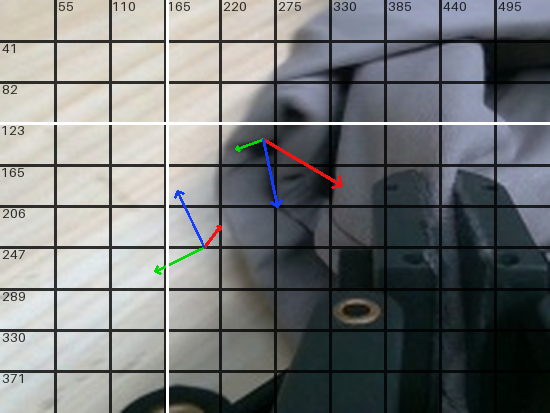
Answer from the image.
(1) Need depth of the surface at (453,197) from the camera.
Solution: The surface at (453,197) appears at a camera distance of 4.1 in.
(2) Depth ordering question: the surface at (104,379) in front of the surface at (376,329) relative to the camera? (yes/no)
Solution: no
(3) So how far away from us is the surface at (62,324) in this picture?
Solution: Relative to the camera, the surface at (62,324) sits at a depth of 6.8 in.
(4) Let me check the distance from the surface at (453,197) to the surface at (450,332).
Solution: In the real scene, the surface at (453,197) and the surface at (450,332) are separated by 1.1 in, point to point.
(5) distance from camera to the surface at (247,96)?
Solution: The surface at (247,96) has a depth from the camera of 8.7 in.
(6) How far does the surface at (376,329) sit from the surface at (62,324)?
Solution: The straight-line distance between the surface at (62,324) and the surface at (376,329) is 5.0 in.
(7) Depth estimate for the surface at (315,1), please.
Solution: The surface at (315,1) lies at roughly 10.1 in from the camera.
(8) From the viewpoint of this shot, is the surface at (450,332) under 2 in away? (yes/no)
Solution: no
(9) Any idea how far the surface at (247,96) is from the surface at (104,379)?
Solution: The surface at (247,96) and the surface at (104,379) are 4.3 in apart.
